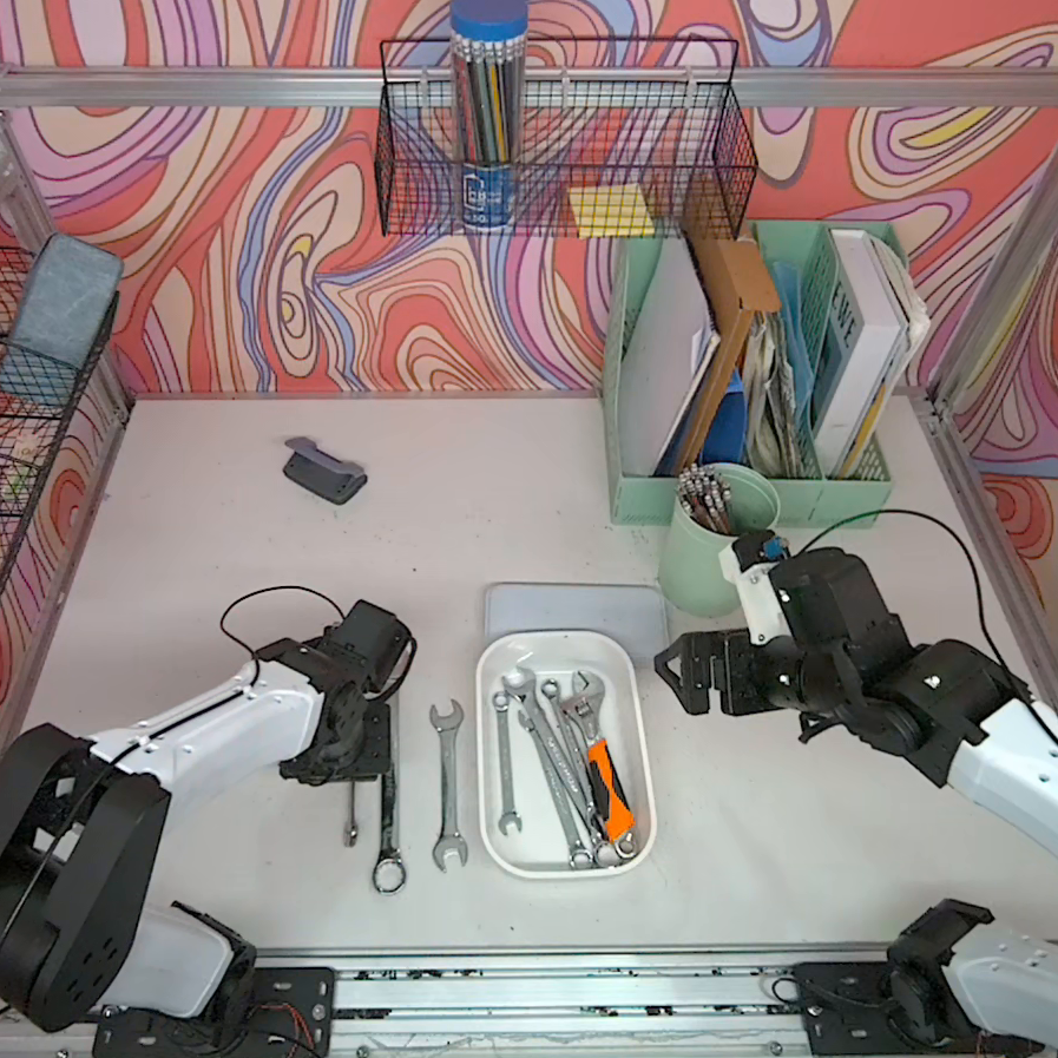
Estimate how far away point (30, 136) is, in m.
0.957
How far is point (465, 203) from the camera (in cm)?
84.8
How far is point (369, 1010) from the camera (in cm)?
76.4
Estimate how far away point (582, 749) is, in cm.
89.0
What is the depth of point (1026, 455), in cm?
106.2
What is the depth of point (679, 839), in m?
0.848
